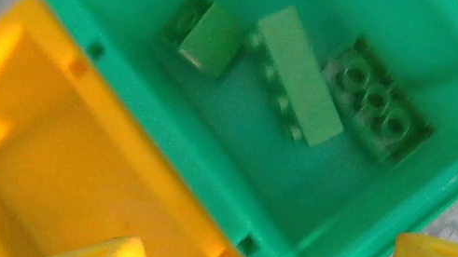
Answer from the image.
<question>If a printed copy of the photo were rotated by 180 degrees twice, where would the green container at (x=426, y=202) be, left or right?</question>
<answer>right</answer>
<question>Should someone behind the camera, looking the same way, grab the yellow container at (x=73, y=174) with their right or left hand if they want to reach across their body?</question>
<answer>right</answer>
